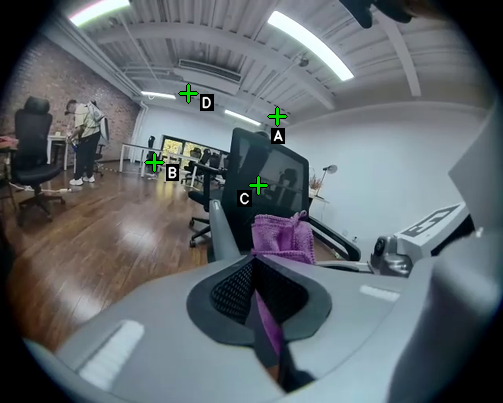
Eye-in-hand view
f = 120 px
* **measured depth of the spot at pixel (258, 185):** 0.50 m
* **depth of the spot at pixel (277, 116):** 3.21 m
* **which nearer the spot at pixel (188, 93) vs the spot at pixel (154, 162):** the spot at pixel (188, 93)
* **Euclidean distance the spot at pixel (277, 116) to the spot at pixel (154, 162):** 4.78 m
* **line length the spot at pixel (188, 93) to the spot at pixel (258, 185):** 5.06 m
